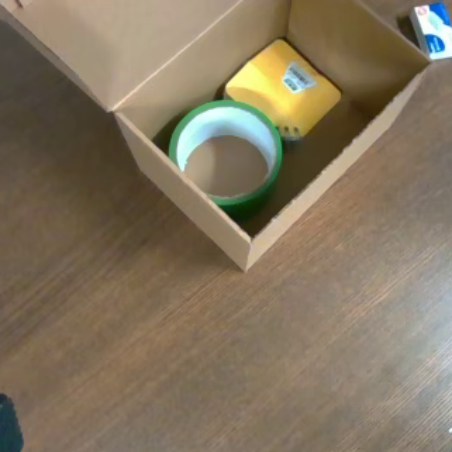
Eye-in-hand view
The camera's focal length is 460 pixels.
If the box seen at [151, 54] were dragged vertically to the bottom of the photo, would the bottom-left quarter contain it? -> yes
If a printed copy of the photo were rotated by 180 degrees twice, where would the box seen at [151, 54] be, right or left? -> left
